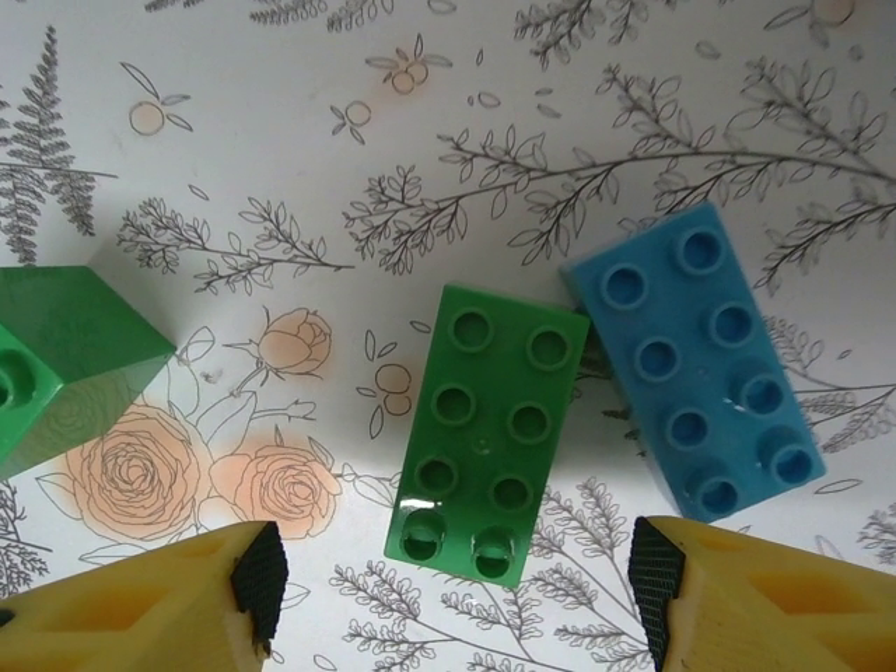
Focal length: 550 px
The length of the blue brick seen at [693, 366] is what? Answer in centimeters.
Answer: 6.3 centimetres
How wide should I open the fingers to get around the blue brick seen at [693, 366]? Answer in centimeters.
Answer: 3.1 centimetres
Determine whether the dark green brick seen at [487, 429] is narrower than 1 centimetre. Answer yes or no.
Answer: no
